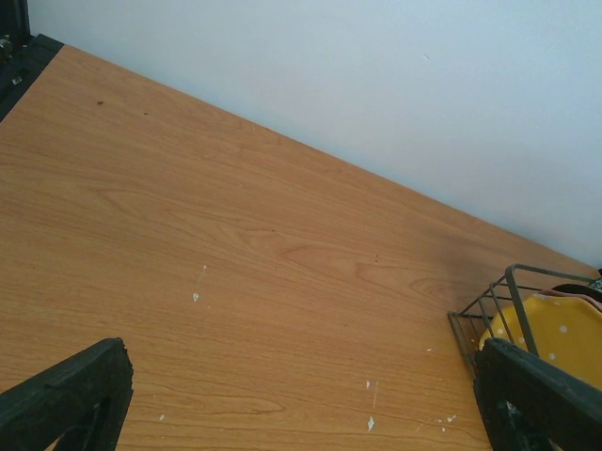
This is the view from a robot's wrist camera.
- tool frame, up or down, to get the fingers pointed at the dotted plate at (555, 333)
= down
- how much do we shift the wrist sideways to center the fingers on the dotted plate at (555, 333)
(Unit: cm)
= 27.7 to the right
